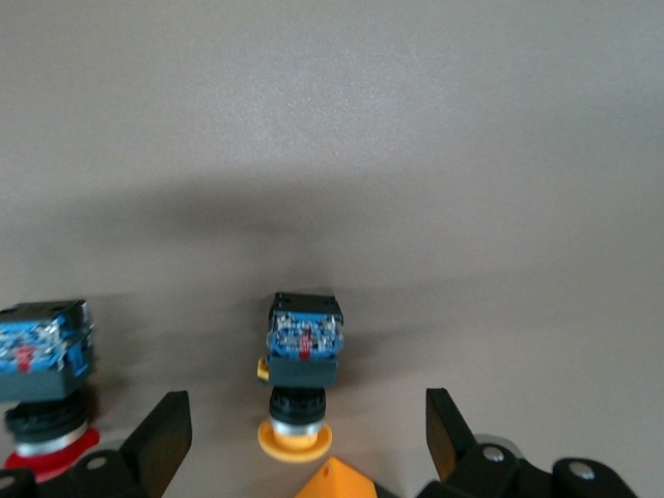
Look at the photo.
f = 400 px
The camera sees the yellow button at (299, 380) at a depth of 19.4 centimetres.
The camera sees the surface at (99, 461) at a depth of 10.3 centimetres.
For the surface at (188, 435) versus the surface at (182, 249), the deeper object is the surface at (182, 249).
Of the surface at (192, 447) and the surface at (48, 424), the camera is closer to the surface at (48, 424).
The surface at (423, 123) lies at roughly 19.9 centimetres from the camera.
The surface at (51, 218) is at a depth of 19.1 centimetres.
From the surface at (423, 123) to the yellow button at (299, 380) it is 14.0 centimetres.
